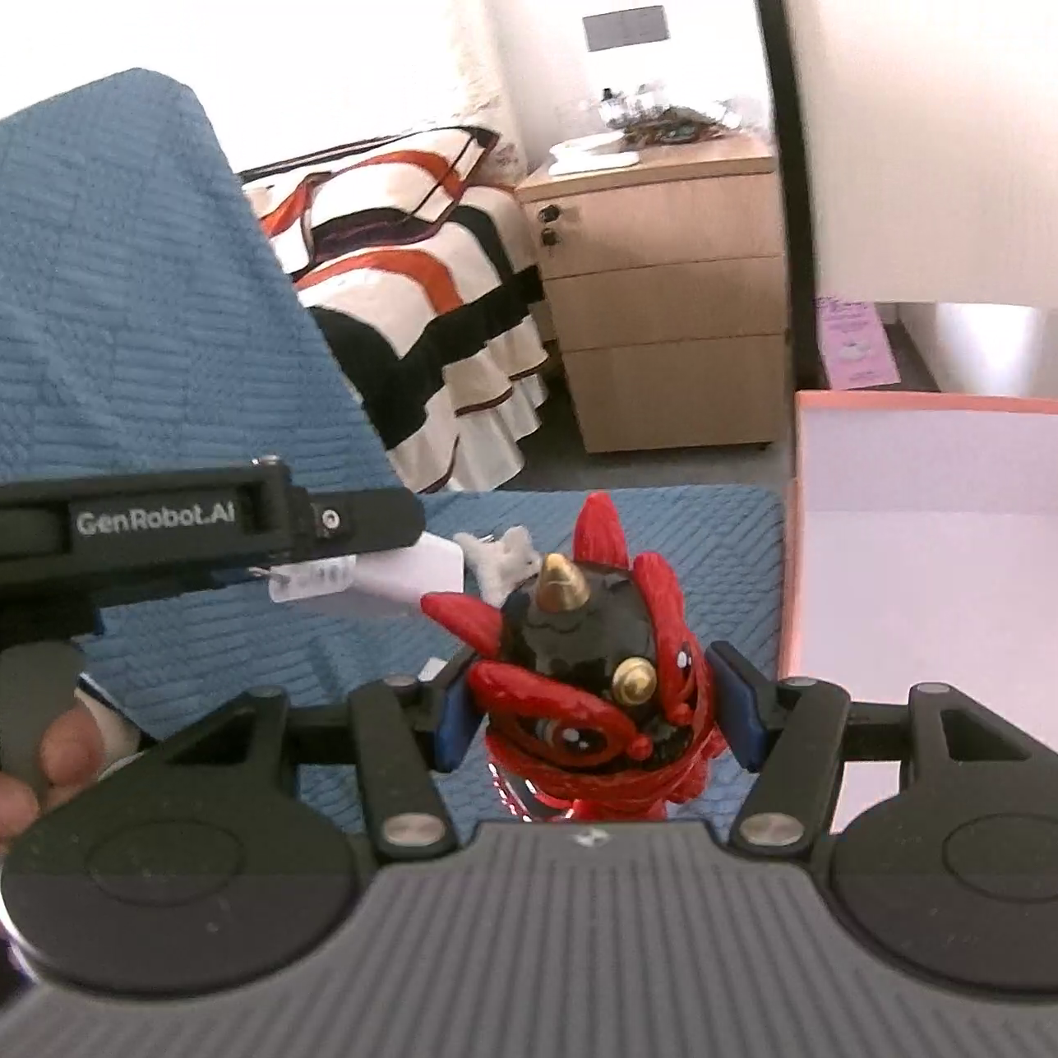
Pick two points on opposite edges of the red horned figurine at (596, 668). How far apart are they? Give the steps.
Actual size ≈ 4.2 cm
Endpoints: (488, 715), (688, 630)
Size in the image = √((688 − 488)² + (715 − 630)²) = 217 px
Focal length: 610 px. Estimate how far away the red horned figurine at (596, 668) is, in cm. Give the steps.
Depth = focal length × actual size / size in the image = 610 × 4.2 / 217 = 11.8 cm
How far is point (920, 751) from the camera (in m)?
0.069
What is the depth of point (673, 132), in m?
0.936
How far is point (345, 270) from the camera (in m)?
0.763
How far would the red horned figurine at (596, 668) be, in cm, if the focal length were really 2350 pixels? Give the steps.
Depth = focal length × actual size / size in the image = 2350 × 4.2 / 217 = 45.5 cm
